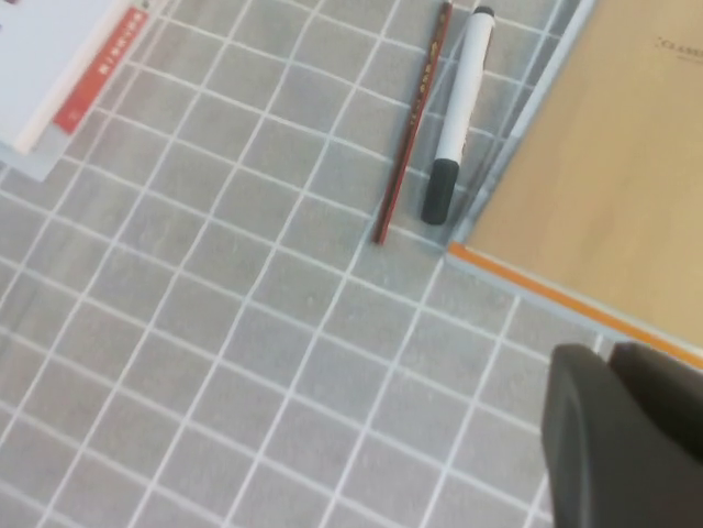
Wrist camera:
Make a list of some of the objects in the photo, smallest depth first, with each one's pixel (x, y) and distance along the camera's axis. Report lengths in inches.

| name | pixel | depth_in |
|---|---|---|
| brown notebook | [601, 198] | 14.2 |
| white marker pen | [467, 84] | 16.4 |
| white book | [46, 46] | 17.1 |
| white book | [123, 33] | 17.7 |

